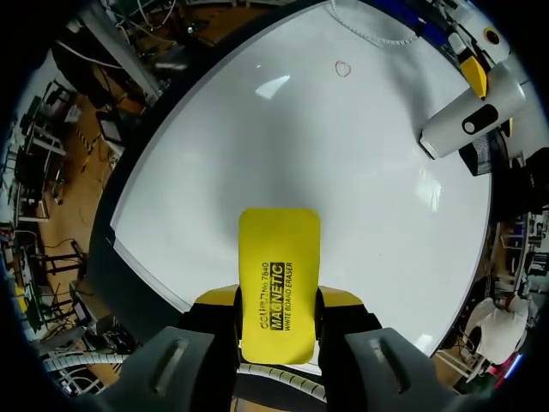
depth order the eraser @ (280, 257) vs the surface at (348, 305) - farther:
The eraser @ (280, 257)
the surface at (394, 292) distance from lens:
6.8 inches
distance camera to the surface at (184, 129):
7.1 inches
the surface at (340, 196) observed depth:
7.0 inches
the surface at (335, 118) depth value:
7.3 inches
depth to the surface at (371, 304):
6.7 inches
